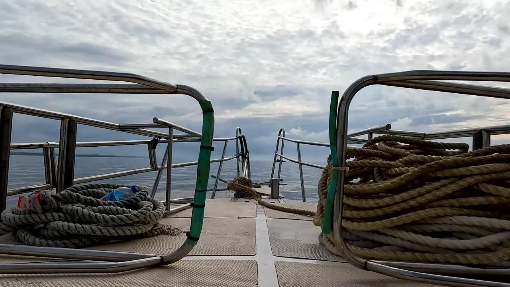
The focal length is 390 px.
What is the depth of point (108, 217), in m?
1.767
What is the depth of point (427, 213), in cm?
157.1
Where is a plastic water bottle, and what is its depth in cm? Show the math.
Location: (121, 193)
Opposite edges: (101, 199), (138, 188)
Span in pixels = √((138 - 101)² + (199 - 188)²) = 39 px
Physical span ≈ 20.9 cm
Depth = focal length · physical span / span in pixels = 390 · 20.9 / 39 = 209.0 cm
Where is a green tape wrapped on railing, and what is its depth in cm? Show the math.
Location: (202, 172)
Opposite edges: (193, 245), (209, 101)
Span in pixels = √((209 - 193)² + (245 - 101)²) = 145 px
Physical span ≈ 55.2 cm
Depth = focal length · physical span / span in pixels = 390 · 55.2 / 145 = 148.5 cm
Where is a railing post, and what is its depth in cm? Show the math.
Location: (169, 169)
Opposite edges: (168, 209), (170, 127)
Span in pixels = √((170 - 168)² + (209 - 127)²) = 82 px
Physical span ≈ 50.1 cm
Depth = focal length · physical span / span in pixels = 390 · 50.1 / 82 = 238.3 cm
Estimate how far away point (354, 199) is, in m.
1.682
